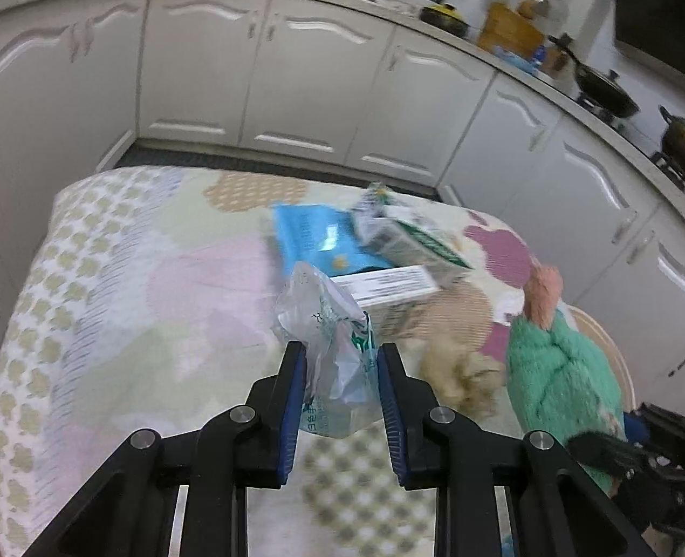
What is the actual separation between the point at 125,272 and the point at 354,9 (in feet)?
3.810

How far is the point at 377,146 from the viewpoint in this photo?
1341 mm

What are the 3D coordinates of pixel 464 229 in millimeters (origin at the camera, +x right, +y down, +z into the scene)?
(160, -64, 414)

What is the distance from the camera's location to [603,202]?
2.187ft

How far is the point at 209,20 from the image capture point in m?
0.831

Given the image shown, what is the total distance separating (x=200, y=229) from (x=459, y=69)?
1270 mm

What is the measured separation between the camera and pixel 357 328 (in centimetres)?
11.3

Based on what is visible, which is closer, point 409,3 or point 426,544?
point 426,544

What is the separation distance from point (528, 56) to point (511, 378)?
172.5 cm

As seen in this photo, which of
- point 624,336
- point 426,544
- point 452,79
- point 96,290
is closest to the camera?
point 426,544

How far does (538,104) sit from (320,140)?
34.14 inches

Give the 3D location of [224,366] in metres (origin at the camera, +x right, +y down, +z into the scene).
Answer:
(-0.077, 0.057, 0.203)

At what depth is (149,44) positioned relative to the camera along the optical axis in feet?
2.742

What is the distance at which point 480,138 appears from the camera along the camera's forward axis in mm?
1198

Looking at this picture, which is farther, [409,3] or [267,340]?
[409,3]

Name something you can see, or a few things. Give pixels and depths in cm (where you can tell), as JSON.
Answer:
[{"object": "blue packet", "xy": [313, 237], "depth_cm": 24.9}, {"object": "crumpled clear plastic wrapper", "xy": [329, 348]}, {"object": "small white box", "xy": [389, 289], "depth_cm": 21.9}, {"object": "patterned tablecloth", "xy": [130, 299], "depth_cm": 20.8}, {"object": "long green-white carton", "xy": [416, 240], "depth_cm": 25.5}, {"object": "brownish crumpled wad", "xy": [459, 375], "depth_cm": 21.1}]

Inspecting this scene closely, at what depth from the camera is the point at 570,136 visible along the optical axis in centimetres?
76.2

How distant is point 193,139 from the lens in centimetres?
118.2
